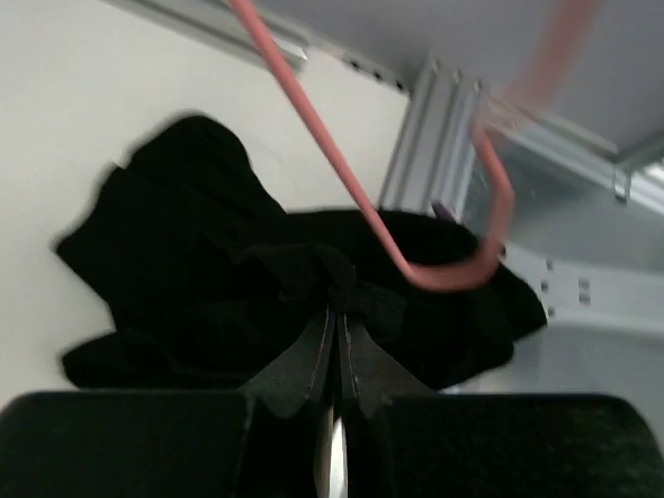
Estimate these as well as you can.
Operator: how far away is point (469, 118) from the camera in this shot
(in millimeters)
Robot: 523 mm.
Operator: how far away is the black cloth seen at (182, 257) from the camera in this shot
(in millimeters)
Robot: 375 mm.
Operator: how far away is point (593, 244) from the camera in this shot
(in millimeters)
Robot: 522 mm.
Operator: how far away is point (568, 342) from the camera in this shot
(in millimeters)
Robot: 475 mm.
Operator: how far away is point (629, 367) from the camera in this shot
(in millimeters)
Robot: 488 mm.
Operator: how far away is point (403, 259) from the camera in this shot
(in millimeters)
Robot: 314 mm.
